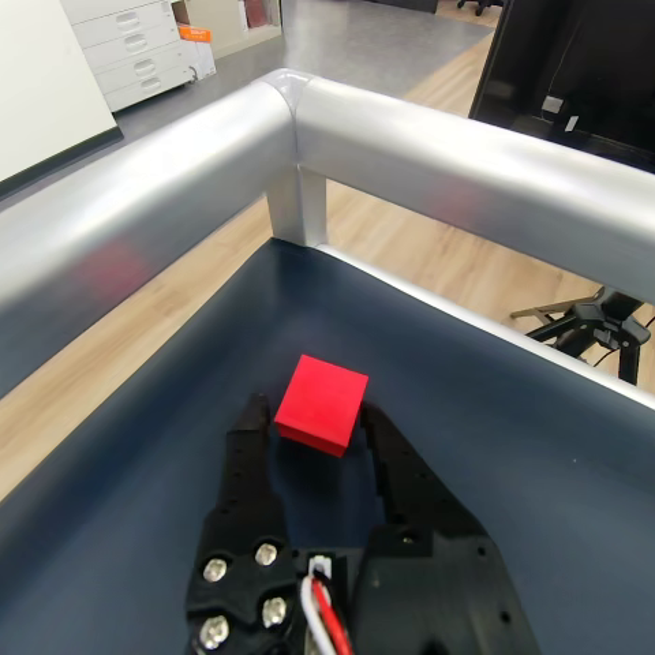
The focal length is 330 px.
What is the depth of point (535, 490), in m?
0.152
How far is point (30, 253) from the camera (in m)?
0.108
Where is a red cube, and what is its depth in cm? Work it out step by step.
Location: (317, 412)
Edges: (307, 443), (333, 366)
Apparent size = √((333 − 307)² + (443 − 366)²) = 81 px
True size ≈ 3.6 cm
Distance from the camera = focal length × true size / apparent size = 330 × 3.6 / 81 = 14.7 cm
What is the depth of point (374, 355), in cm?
18.8
